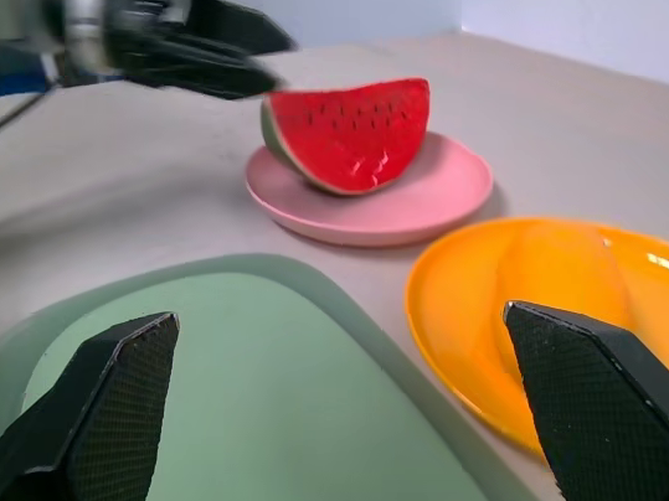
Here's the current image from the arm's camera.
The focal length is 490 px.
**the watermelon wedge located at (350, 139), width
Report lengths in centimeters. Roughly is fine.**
around 8 cm

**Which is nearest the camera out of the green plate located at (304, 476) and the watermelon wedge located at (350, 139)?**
the green plate

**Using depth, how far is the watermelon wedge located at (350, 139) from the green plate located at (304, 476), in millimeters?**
around 258 mm

